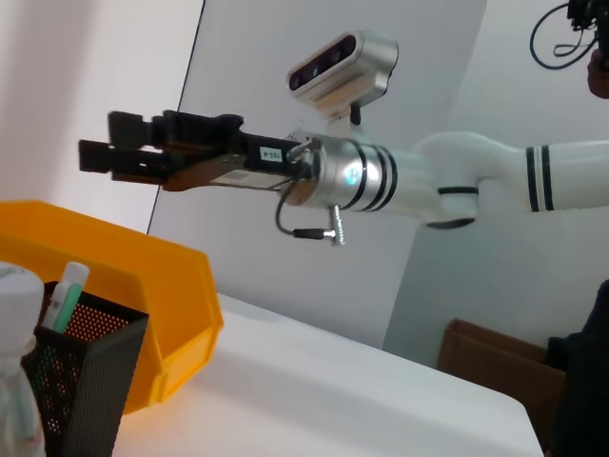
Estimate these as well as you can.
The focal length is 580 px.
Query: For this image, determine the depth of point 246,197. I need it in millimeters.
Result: 882 mm
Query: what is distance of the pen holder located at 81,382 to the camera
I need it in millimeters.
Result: 309 mm
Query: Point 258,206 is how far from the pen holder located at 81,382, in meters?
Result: 0.586 m
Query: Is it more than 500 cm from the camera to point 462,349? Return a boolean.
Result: false
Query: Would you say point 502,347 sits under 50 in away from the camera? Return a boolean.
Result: false
